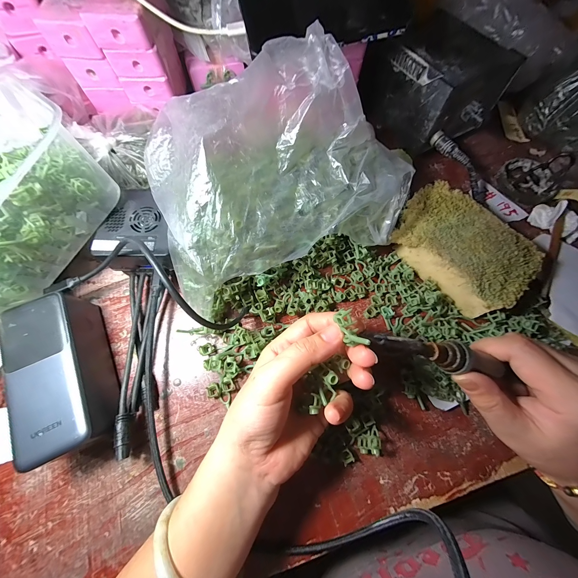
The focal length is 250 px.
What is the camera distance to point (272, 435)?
16.1cm

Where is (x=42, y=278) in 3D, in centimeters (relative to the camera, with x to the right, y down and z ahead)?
(-22.7, -1.0, 22.9)

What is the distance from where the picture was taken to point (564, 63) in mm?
322

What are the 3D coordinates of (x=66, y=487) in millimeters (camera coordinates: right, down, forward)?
(-191, 171, 214)

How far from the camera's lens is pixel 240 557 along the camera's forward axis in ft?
0.543

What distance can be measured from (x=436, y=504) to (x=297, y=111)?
14.01 inches

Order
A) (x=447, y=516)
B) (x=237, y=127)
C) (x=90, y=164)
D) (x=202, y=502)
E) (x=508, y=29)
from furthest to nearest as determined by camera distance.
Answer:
1. (x=508, y=29)
2. (x=447, y=516)
3. (x=90, y=164)
4. (x=237, y=127)
5. (x=202, y=502)

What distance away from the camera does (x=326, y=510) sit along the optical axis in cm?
21.4

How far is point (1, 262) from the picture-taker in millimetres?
201

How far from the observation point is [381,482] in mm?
222

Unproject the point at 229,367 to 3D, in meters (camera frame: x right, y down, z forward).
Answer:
(-0.056, 0.075, 0.236)

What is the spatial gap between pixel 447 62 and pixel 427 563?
0.459 m

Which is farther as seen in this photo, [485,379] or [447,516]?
[447,516]

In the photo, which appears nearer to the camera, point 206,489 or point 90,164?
point 206,489

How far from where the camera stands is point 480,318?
0.896 feet

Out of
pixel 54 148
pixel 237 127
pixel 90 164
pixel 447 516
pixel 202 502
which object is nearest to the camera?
pixel 202 502

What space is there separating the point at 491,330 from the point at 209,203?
0.288 meters

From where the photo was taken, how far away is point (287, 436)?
0.177 meters

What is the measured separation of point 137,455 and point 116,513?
0.042m

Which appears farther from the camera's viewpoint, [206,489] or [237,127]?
[237,127]

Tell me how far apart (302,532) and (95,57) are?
1.618 ft

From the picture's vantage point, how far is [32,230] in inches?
8.02

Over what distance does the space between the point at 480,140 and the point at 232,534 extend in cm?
52.2
